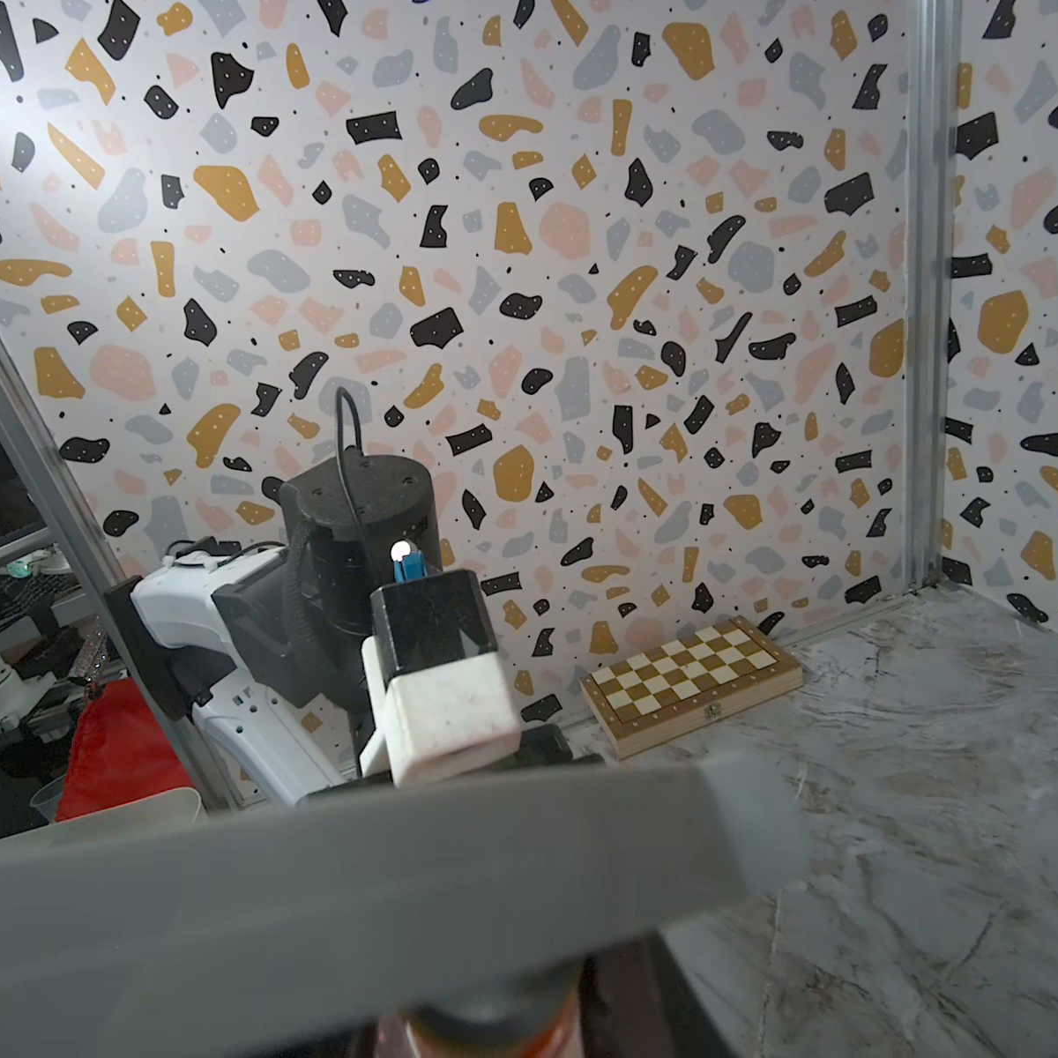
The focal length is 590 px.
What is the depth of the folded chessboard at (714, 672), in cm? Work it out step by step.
Real span: about 24.5 cm
Endpoints: (599, 719), (780, 646)
Span in the image = sqrt((780 - 599)^2 + (719 - 646)^2) = 195 px
Distance = focal length * real span / span in the image = 590 * 24.5 / 195 = 74.1 cm
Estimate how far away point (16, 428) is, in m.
0.59
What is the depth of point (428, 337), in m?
0.67
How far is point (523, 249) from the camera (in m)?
0.66
